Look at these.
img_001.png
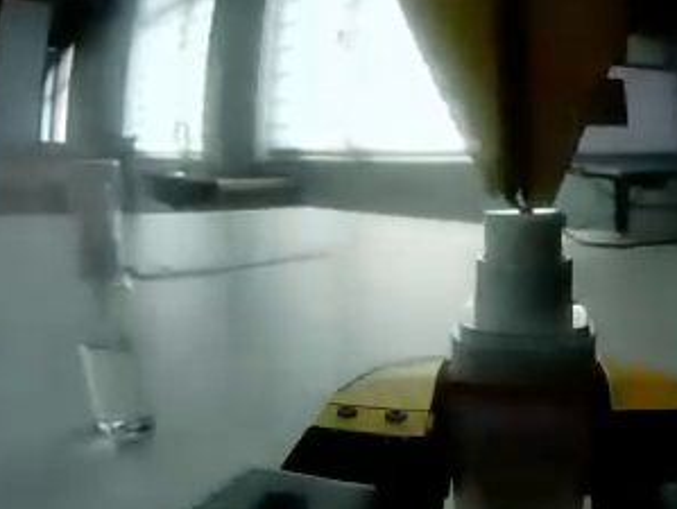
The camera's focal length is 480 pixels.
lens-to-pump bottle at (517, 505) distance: 4 inches
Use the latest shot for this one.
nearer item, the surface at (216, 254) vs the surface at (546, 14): the surface at (546, 14)
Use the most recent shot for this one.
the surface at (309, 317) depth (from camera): 16 inches
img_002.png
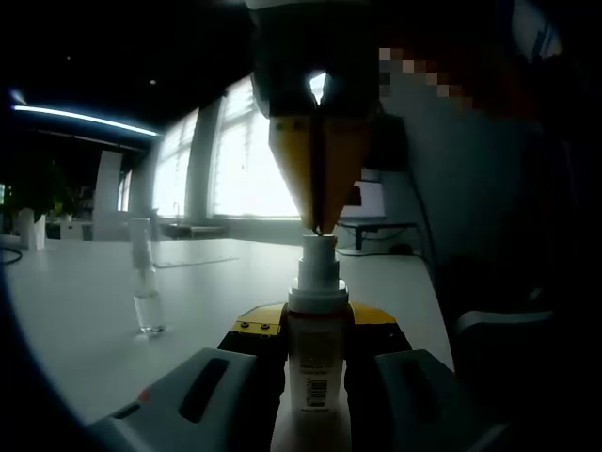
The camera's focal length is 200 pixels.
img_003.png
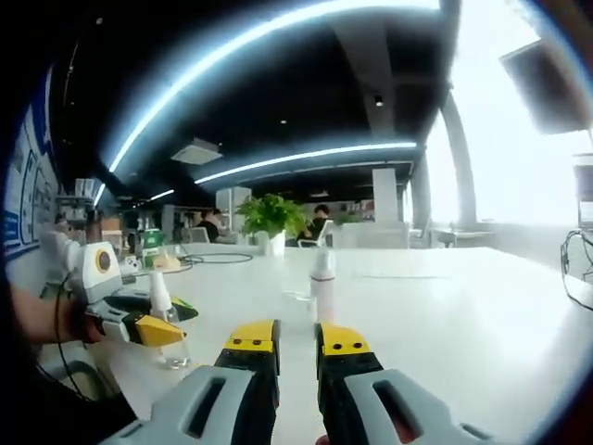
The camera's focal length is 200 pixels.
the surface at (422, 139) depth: 134 inches
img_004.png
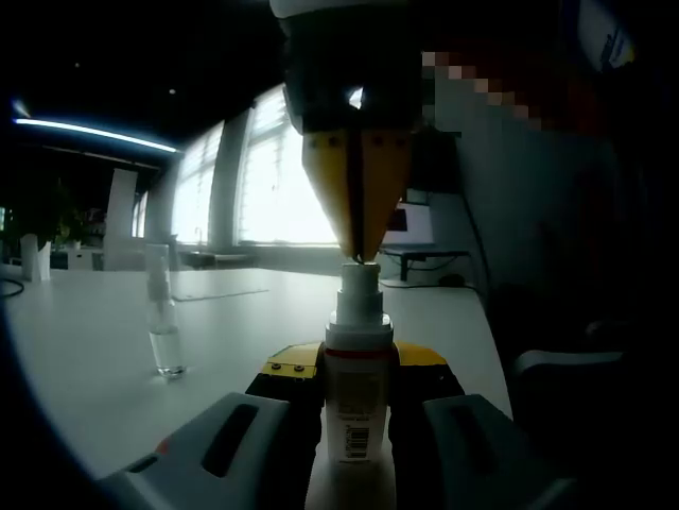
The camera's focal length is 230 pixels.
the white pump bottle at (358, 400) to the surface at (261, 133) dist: 105 inches
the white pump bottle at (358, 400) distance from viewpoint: 3 inches
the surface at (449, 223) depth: 45 inches
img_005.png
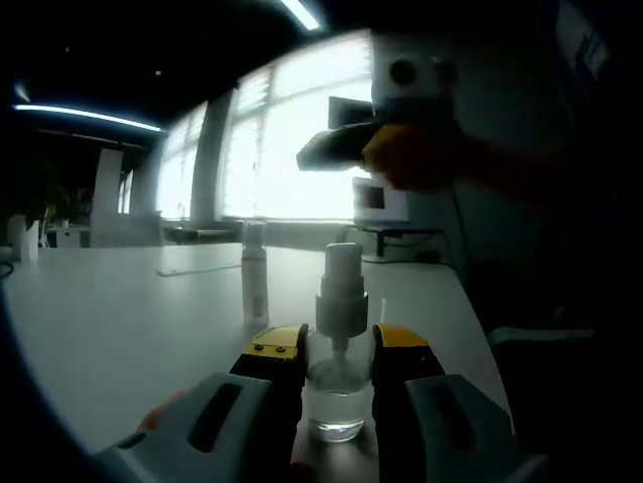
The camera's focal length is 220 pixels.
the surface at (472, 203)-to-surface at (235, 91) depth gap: 49 inches
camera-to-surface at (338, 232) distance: 60 inches
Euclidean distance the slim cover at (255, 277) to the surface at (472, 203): 44 inches
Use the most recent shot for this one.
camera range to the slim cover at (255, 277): 9 inches
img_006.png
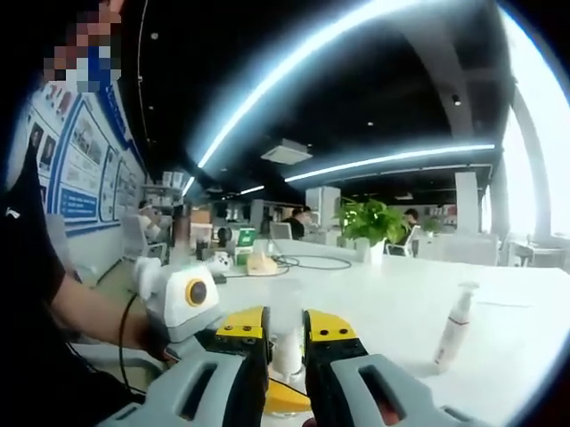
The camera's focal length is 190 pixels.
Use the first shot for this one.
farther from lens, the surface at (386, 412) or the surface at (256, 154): the surface at (256, 154)
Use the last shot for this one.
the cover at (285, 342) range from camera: 4 inches
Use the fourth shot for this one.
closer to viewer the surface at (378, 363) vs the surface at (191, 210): the surface at (378, 363)
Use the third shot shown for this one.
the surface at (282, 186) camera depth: 223 inches
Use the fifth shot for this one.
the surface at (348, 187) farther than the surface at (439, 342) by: 51 inches
